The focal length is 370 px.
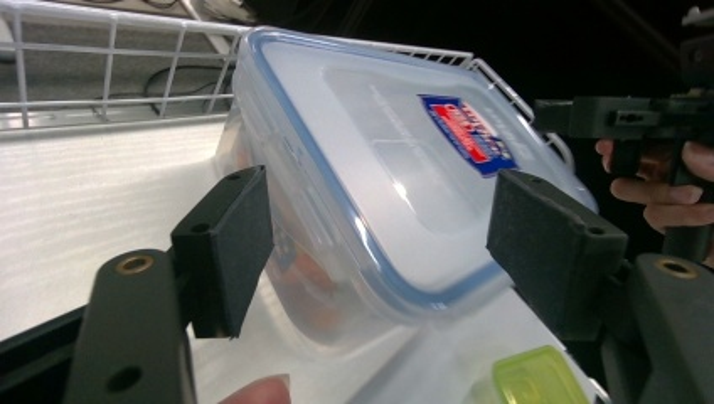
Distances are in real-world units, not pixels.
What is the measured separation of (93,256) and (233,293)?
8.8cm

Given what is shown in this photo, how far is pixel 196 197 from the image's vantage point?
0.532ft

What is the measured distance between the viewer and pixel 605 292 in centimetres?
7.2

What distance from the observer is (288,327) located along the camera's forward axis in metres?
0.15

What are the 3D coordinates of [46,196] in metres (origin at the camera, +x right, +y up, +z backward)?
(-0.115, 0.002, -0.134)

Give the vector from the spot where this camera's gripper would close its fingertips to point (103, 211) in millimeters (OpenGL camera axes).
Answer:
(-102, -8, -31)

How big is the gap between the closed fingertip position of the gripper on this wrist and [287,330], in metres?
0.08

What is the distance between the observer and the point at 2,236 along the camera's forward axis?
12.2 cm

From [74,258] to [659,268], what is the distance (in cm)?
16.5

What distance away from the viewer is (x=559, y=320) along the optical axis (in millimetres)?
76

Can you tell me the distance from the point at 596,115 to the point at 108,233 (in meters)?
0.26

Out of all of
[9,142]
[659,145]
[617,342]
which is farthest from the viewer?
[659,145]

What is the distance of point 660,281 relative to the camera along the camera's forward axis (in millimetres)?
61

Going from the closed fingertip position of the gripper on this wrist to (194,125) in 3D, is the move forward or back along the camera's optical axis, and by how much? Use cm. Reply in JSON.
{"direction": "forward", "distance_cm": 7.9}

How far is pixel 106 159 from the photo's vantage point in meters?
0.15

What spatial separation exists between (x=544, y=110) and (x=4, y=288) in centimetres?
29.9

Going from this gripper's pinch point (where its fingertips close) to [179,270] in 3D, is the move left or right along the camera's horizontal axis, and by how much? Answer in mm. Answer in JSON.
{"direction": "left", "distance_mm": 39}

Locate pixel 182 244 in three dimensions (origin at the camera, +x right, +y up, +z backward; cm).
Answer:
(-3.3, -0.8, -6.9)

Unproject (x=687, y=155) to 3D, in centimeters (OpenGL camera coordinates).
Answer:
(19.1, 2.7, -20.9)

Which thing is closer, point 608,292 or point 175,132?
point 608,292

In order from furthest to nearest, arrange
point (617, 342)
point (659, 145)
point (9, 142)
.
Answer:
1. point (659, 145)
2. point (9, 142)
3. point (617, 342)

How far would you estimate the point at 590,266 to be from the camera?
0.236 ft

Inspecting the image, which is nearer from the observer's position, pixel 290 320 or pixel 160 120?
pixel 290 320

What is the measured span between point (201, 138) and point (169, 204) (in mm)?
44

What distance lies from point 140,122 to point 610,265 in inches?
7.44

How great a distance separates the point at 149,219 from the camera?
146mm

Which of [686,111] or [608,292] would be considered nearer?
[608,292]
